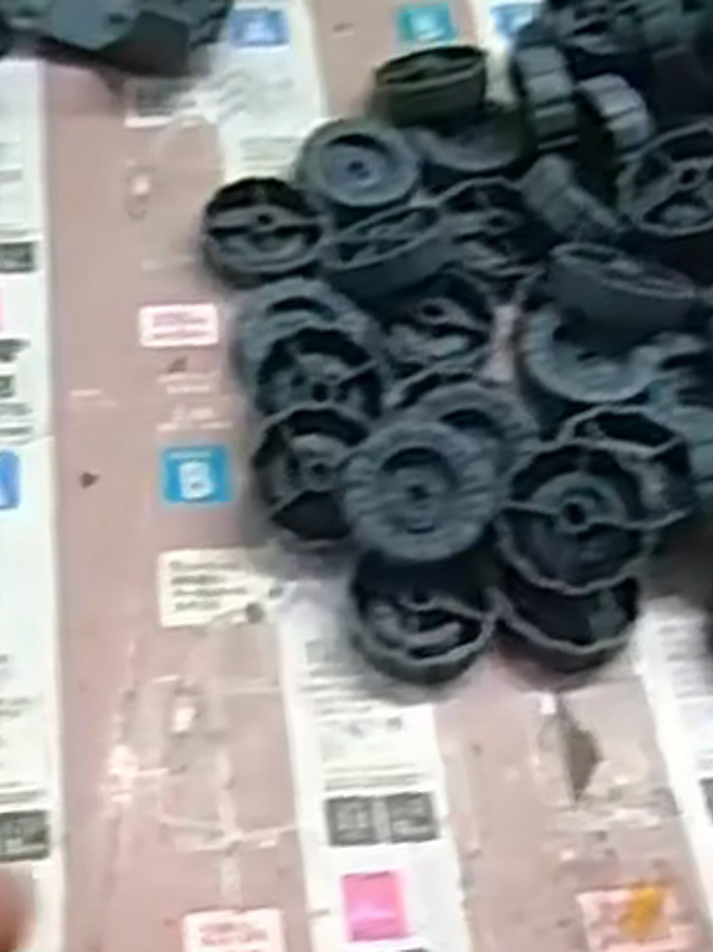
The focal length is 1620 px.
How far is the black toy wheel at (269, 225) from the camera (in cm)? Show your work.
Edges: (200, 232), (325, 232)
Actual size: about 3.8 cm
Size in the image = 325 - 200 = 125 px
Distance from the camera = focal length * actual size / size in the image = 1620 * 3.8 / 125 = 49.2 cm
